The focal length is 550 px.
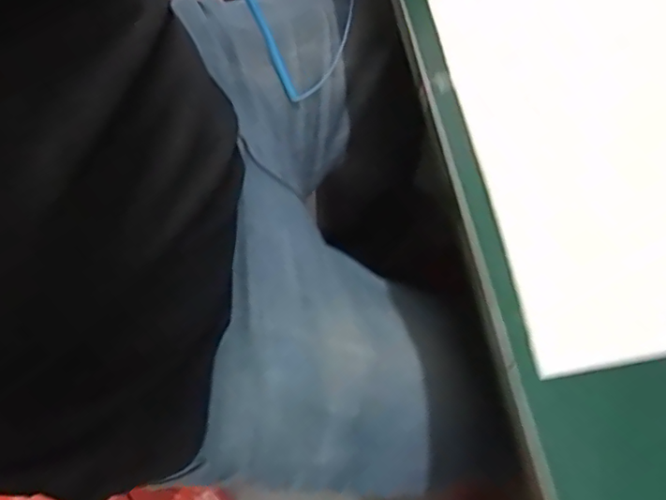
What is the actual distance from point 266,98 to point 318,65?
8.9 centimetres

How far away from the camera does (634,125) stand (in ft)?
1.40

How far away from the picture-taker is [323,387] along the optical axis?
387 mm

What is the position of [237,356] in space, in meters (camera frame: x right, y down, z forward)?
(-0.067, 0.075, 0.391)

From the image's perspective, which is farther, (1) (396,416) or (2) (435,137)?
(1) (396,416)

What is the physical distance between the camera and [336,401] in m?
0.39

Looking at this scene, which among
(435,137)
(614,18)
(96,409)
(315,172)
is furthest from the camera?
(315,172)

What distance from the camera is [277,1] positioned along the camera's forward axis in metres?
0.57

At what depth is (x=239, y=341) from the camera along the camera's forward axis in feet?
1.28

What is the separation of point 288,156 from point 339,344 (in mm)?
192

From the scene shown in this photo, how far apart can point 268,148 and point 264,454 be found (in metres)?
0.25

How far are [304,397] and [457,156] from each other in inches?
7.59

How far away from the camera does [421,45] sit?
34.9 centimetres

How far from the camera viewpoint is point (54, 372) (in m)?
0.37

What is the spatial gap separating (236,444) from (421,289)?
18.07 inches

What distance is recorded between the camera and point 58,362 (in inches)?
14.59

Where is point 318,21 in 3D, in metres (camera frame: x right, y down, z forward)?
(-0.015, -0.240, 0.587)

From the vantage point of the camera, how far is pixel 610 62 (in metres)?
0.44

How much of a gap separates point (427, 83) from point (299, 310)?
17.8 centimetres

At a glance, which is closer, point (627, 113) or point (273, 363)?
point (273, 363)

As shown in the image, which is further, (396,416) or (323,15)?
(323,15)

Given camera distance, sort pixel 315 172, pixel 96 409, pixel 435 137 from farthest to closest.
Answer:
1. pixel 315 172
2. pixel 96 409
3. pixel 435 137

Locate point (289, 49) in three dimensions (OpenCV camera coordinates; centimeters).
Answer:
(-4.2, -19.6, 54.8)
